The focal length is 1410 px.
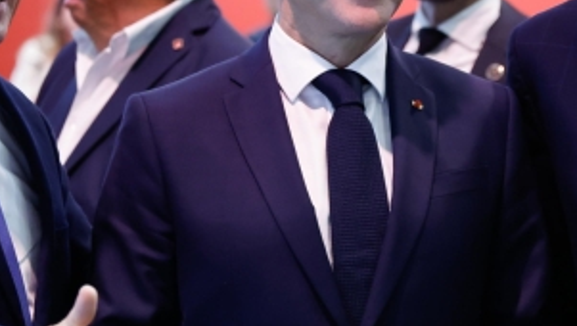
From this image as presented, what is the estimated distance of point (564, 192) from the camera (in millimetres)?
2567

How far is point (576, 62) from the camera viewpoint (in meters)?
2.61

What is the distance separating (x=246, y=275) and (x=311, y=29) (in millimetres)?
474

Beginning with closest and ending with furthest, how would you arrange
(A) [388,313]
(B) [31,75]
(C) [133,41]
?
(A) [388,313] < (C) [133,41] < (B) [31,75]

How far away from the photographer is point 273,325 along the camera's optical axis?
2.38 metres

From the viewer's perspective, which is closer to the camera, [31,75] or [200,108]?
[200,108]

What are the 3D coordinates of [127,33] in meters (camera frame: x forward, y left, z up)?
(3.96, 0.45, 0.36)

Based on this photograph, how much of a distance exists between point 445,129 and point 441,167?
0.08 meters

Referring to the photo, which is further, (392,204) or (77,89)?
(77,89)

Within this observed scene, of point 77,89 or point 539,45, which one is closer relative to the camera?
point 539,45

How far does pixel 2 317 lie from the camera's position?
2404 mm

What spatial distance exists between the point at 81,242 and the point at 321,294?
637 millimetres

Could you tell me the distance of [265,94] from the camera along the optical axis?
99.2 inches

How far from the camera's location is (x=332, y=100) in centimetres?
252

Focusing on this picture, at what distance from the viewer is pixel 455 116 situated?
100 inches

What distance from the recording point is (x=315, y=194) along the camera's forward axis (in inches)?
96.7

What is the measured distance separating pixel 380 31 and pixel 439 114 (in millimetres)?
186

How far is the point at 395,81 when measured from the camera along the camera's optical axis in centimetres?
256

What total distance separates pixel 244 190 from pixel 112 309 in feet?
1.01

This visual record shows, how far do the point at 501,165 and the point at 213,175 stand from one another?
52 cm

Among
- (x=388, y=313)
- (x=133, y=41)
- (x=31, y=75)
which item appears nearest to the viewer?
(x=388, y=313)

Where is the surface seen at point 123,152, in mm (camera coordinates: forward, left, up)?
(2533, 295, 19)

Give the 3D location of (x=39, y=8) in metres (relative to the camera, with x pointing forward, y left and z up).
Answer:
(5.90, 1.04, 0.65)
